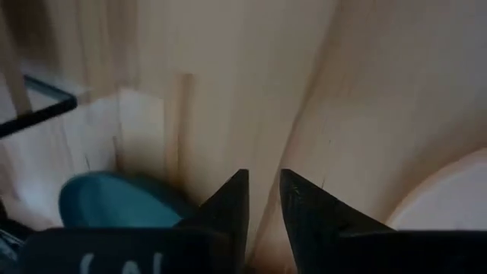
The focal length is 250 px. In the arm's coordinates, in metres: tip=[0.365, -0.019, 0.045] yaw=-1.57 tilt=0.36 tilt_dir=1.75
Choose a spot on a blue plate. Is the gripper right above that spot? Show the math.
Blue plate: at (107, 200)
Where the gripper would land: (291, 137)
Gap right in the picture: about -0.183 m
Gap up in the picture: about -0.097 m
Picture right, in the arm's axes = (cos(yaw), sin(yaw)) = (cos(-1.57), sin(-1.57)) = (0.001, -1.000)
Picture up, in the arm's axes = (-sin(yaw), cos(yaw)) = (1.000, 0.001)
Move = gap right * picture right + gap up * picture up = -0.183 * (0.001, -1.000) + (-0.097) * (1.000, 0.001) = (-0.097, 0.183) m
New position = tip + move = (0.365, -0.019) + (-0.097, 0.183) = (0.268, 0.164) m
Length of the move = sqrt((-0.097)^2 + 0.183^2) = 0.207 m
Lined up (within 0.02 m)? 0.207 >= 0.02, so no
